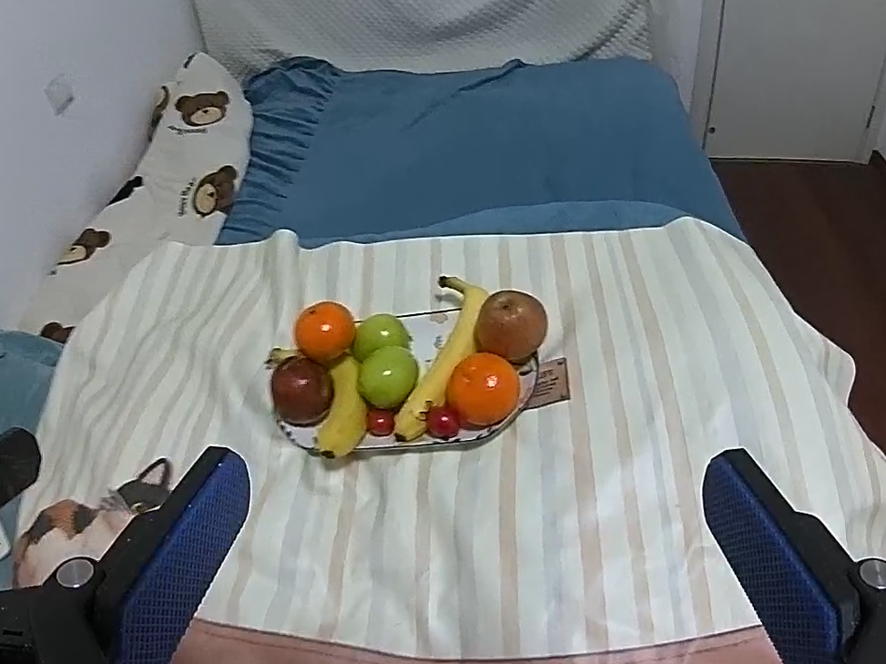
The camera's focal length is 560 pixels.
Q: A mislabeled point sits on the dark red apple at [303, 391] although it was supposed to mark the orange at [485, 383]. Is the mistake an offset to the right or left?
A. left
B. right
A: A
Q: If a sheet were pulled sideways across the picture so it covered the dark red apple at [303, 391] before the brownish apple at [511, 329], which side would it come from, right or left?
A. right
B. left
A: B
